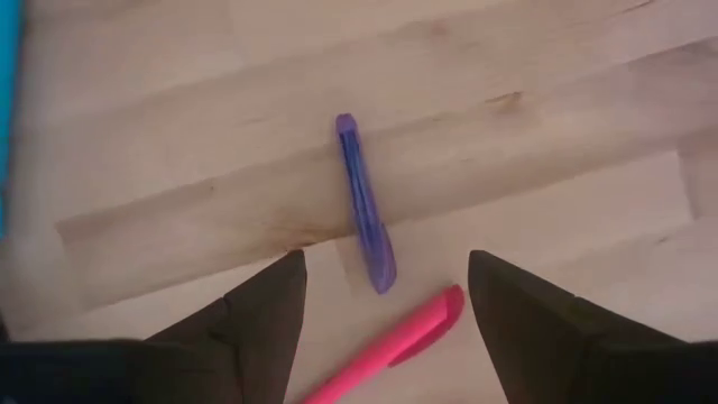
The gripper is lined up with the pink marker at x=432, y=320 once it moves 3 cm to the right and 6 cm down.
The separation between the fingertips and the purple marker at x=375, y=241 measures 7 cm.
The approach-axis offset between the TCP and the pink marker at x=432, y=320 is 5 cm.
